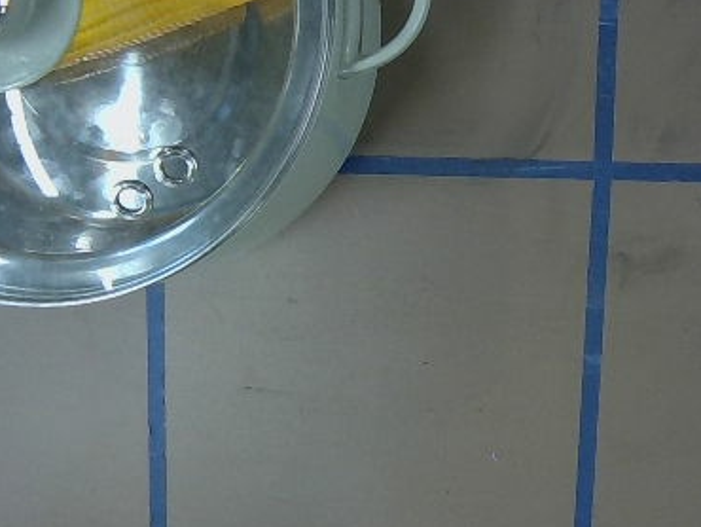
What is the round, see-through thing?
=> A glass lid
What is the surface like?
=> It is a plain grey-brown surface marked with crossing lines of blue tape.
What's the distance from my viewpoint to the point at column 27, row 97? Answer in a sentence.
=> In this image, the depth of the point at column 27, row 97 is roughly 439 millimetres.
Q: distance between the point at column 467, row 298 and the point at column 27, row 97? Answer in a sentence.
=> The Euclidean distance from the point at column 467, row 298 to the point at column 27, row 97 measures 242 millimetres.
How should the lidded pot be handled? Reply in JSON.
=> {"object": "lidded pot", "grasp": "side handles", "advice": "Keep it level and move slowly so the glass lid doesn't slide off."}
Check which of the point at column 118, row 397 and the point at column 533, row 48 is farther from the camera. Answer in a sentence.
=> Comparing the point at column 533, row 48 and the point at column 118, row 397, the more distant object is the point at column 118, row 397.
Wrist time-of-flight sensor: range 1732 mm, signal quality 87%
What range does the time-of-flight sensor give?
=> The time-of-flight sensor gives a range of 1732 mm.
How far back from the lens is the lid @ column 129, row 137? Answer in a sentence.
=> The z-distance from the camera to the lid @ column 129, row 137 is 438 millimetres.
